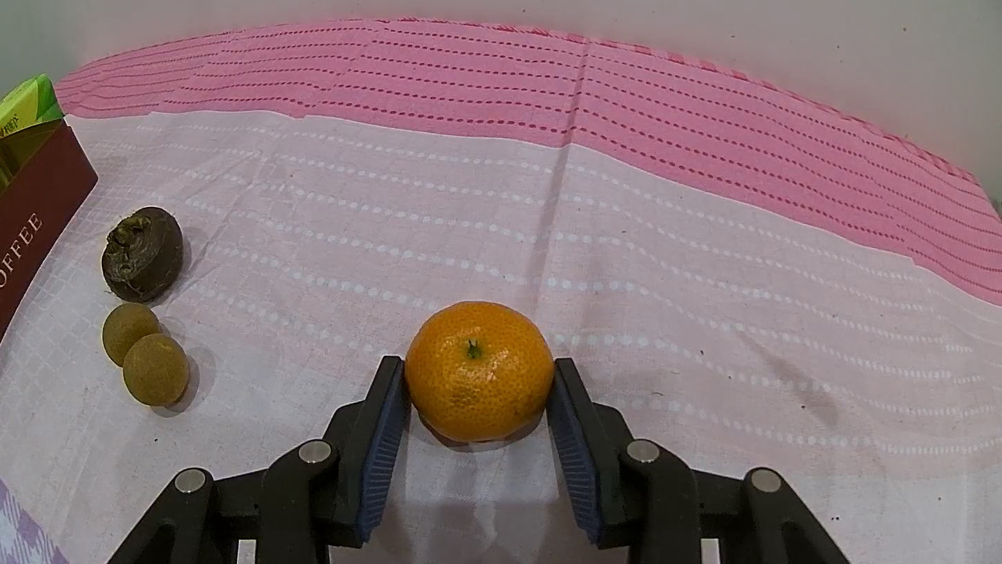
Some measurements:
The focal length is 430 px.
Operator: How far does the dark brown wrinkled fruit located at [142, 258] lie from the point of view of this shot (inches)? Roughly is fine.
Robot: It's 5 in away.
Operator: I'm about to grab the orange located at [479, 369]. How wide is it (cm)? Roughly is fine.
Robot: Just about 4 cm.
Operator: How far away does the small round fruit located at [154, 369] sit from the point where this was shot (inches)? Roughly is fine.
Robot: I'd say 4 in.
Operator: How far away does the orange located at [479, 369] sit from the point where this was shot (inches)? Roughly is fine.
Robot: About 4 in from the camera.
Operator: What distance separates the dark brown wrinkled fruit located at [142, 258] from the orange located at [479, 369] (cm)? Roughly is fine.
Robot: Somewhere around 14 cm.
